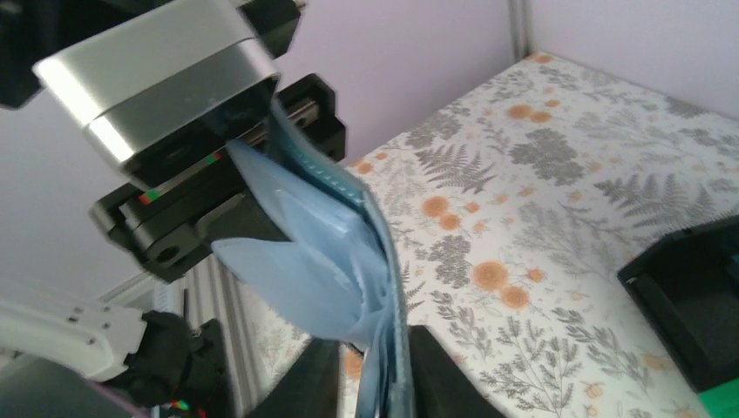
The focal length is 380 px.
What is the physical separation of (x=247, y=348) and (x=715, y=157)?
0.67m

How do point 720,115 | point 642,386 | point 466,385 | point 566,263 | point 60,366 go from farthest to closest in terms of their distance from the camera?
point 60,366 > point 720,115 > point 566,263 > point 642,386 > point 466,385

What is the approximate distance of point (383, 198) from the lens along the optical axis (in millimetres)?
624

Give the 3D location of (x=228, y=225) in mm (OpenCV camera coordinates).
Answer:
(-48, 5, 126)

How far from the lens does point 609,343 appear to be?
14.76 inches

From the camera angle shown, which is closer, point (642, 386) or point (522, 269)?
point (642, 386)

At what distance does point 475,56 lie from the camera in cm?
73.7

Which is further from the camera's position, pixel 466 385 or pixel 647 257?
pixel 647 257

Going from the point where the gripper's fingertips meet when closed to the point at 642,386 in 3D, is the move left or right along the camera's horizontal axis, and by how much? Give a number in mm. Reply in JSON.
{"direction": "right", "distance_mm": 250}

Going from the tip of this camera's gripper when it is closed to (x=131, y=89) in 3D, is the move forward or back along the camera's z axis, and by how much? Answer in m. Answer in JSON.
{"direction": "back", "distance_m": 0.022}

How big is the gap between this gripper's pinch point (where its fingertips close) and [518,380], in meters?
0.35

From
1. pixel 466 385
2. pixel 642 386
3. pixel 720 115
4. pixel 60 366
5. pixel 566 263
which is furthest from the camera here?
pixel 60 366

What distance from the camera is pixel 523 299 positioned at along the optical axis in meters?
0.43

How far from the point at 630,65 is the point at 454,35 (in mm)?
293

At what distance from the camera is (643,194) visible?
0.47 m

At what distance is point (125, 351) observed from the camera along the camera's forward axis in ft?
1.23

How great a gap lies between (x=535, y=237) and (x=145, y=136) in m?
0.48

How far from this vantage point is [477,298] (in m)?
0.46

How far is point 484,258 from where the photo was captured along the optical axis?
48.7 cm

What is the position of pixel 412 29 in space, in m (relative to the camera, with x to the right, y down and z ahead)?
(0.073, -0.321, 0.653)

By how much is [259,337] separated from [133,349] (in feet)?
0.58

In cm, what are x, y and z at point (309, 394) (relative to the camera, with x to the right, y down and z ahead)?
(-1.0, 3.0, 6.1)

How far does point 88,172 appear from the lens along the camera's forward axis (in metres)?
0.58

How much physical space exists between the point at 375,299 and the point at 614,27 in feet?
2.24

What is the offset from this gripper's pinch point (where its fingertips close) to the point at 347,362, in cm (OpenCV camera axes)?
(-3.1, 15.2, 36.5)

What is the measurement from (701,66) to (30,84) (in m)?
0.69

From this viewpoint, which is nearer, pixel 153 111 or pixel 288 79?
pixel 153 111
